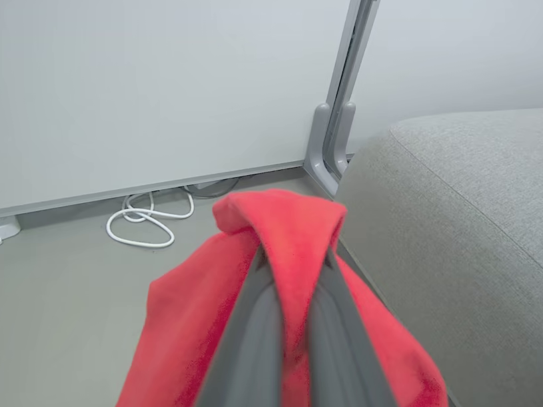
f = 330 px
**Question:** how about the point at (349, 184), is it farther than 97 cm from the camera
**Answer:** no

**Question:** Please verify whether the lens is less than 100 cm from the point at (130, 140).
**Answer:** yes

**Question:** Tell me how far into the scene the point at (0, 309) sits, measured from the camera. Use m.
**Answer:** Relative to the camera, the point at (0, 309) sits at a depth of 0.576 m.

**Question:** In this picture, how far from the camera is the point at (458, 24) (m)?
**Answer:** In camera coordinates, the point at (458, 24) has a depth of 0.742 m.

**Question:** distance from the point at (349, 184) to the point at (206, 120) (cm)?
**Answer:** Taking depth into account, the point at (349, 184) and the point at (206, 120) are 32.6 cm apart.

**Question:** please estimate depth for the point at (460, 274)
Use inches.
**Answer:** Along the camera's viewing axis, the point at (460, 274) is 14.6 in out.

